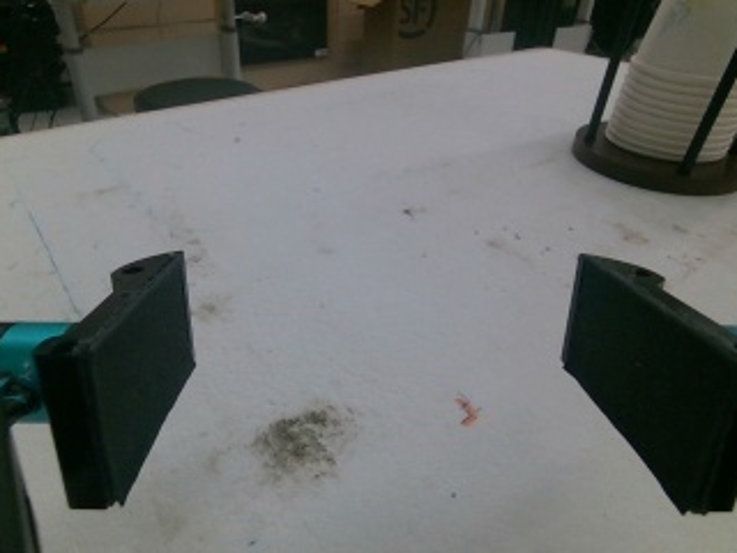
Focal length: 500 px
Pixel (x=431, y=35) — depth in inches? A rough figure will do. Use a full sentence.
Answer:
Judging by eye, pixel (x=431, y=35) is 93 inches from the camera.
How much distance separates the camera from the cups near (x=678, y=88) in inches? A rough figure will do. Use a full sentence.
Answer:
The camera sees the cups near (x=678, y=88) at a depth of 12 inches.
From the cups near (x=678, y=88), how far is pixel (x=431, y=35) in inches? A rough figure will do. Tell me briefly.
Answer:
Straight-line distance, the cups near (x=678, y=88) to pixel (x=431, y=35): 91 inches.
What's the camera's distance to pixel (x=298, y=183) in inches? A rough figure will do. Use a full sentence.
Answer:
In this image, the depth of pixel (x=298, y=183) is roughly 12 inches.
